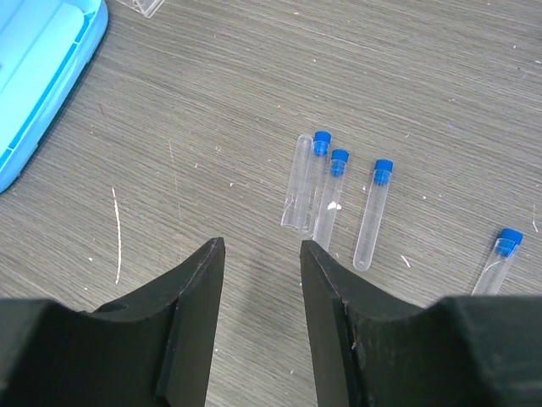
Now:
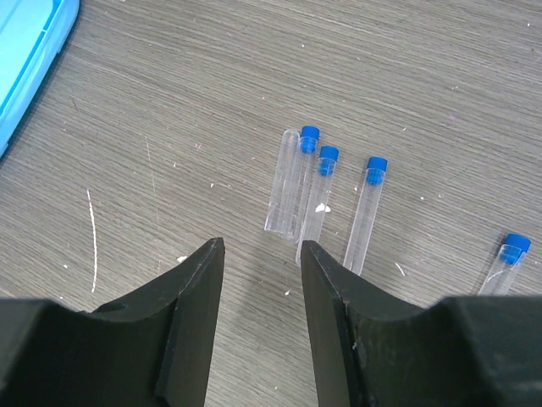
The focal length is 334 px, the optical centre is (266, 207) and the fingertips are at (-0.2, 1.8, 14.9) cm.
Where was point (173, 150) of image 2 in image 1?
[194, 152]
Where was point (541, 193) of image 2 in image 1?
[530, 194]
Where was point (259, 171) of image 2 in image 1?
[275, 172]
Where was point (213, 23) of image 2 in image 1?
[232, 39]
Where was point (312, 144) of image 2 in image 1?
[324, 147]
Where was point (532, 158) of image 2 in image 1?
[521, 162]
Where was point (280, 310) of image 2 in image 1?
[295, 299]
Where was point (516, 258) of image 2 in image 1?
[510, 249]
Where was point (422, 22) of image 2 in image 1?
[421, 42]
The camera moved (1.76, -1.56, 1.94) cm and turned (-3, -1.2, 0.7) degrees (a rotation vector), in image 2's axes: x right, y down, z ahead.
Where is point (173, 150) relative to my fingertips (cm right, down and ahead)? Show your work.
Match in image 1: (194, 152)
Lens distortion: small
With the camera's turn undone = (194, 152) rotated by (3, 1.2, -0.7) degrees = (200, 135)
Disparity in x = 200 − 173 = 27 px
Pixels from centre = 200 − 266 = -66 px
Depth = (focal length × move right − pixels from centre × move ahead) / disparity = (334 × 1.76 − (-66) × 1.94) / 27 = (587.84 − (-128.04)) / 27 = 715.88 / 27 = 26.5 cm
Right of the camera = (x − centre x) × depth / focal length = (173 − 266) × 26.5 / 334 = -7.4 cm
Down from the camera = (y − centre y) × depth / focal length = (150 − 207) × 26.5 / 334 = -4.5 cm
From the fingertips = (right, down, depth) − fingertips = (-7.4, -4.5, 26.5) − (-0.2, 1.8, 14.9) = (-7.2, -6.3, 11.6) cm
Between the fingers? no
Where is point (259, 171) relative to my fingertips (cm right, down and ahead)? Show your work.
Match in image 1: (275, 172)
Lens distortion: small
With the camera's turn undone = (275, 172) rotated by (3, 1.2, -0.7) degrees = (282, 154)
Disparity in x = 282 − 259 = 23 px
Pixels from centre = 282 − 266 = 16 px
Depth = (focal length × move right − pixels from centre × move ahead) / disparity = (334 × 1.76 − 16 × 1.94) / 23 = (587.84 − 31.04) / 23 = 556.8 / 23 = 24.2 cm
Right of the camera = (x − centre x) × depth / focal length = (259 − 266) × 24.2 / 334 = -0.5 cm
Down from the camera = (y − centre y) × depth / focal length = (171 − 207) × 24.2 / 334 = -2.6 cm
From the fingertips = (right, down, depth) − fingertips = (-0.5, -2.6, 24.2) − (-0.2, 1.8, 14.9) = (-0.3, -4.4, 9.3) cm
Between the fingers? no
